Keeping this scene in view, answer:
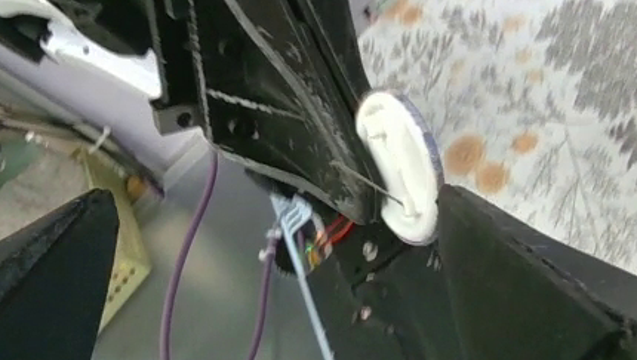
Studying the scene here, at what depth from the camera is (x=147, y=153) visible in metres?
0.90

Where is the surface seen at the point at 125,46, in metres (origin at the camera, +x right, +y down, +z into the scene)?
(-0.106, -0.073, 0.340)

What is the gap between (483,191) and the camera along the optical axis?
53.8cm

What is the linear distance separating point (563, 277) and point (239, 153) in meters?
0.15

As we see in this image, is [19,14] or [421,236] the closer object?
[421,236]

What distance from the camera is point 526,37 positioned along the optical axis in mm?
588

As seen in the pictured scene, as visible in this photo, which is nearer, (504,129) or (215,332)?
(504,129)

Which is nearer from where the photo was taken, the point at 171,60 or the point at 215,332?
the point at 171,60

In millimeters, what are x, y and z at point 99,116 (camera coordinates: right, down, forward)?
(-297, -87, 849)

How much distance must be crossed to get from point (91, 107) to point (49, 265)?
2.568 ft

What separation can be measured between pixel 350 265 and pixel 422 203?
43.0cm

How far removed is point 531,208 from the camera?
50.2 cm

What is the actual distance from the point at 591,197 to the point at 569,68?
0.410 ft

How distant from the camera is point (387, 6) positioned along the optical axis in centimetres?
77.9

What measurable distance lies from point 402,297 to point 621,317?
0.47m

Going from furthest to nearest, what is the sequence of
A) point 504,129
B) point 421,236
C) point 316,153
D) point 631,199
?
point 504,129 → point 631,199 → point 316,153 → point 421,236

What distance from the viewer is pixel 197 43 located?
0.22m

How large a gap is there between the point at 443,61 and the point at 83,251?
56.2 centimetres

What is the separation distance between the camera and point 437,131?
1.985ft

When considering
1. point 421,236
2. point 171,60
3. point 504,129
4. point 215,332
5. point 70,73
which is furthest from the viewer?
point 70,73

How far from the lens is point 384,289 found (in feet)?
1.81

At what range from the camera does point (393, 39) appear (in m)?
0.72

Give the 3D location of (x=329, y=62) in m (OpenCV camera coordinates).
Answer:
(0.003, -0.037, 0.197)
